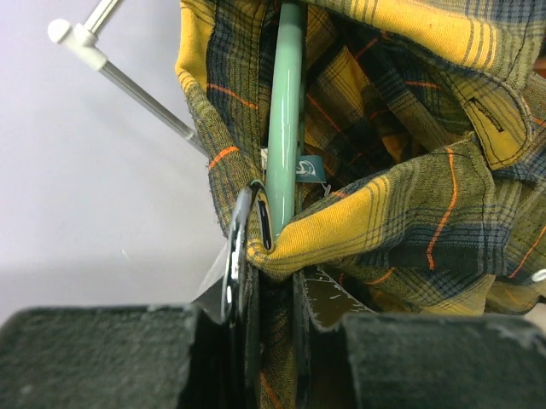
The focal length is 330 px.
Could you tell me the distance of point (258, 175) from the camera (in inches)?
5.00

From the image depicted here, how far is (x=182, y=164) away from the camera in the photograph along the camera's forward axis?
761 millimetres

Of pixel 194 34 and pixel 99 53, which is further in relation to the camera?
pixel 99 53

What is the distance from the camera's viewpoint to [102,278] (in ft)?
2.406

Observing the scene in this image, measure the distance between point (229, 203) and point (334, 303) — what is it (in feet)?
0.164

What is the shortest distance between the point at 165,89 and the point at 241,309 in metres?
0.688

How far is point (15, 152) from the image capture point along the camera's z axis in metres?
0.554

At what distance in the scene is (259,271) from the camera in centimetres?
10.3

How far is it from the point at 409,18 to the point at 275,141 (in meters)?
0.064

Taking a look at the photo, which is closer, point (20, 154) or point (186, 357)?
point (186, 357)

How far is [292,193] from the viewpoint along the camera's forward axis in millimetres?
123

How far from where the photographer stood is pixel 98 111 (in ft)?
2.010

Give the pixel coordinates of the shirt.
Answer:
(401, 213)

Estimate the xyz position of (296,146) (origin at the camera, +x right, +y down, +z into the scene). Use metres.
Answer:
(0.007, -0.023, 0.131)

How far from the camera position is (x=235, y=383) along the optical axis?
0.209 feet

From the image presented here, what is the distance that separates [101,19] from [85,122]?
26.0cm

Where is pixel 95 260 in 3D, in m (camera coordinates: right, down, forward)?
(-0.390, 0.119, 0.708)

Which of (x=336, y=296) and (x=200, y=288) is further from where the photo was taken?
(x=200, y=288)
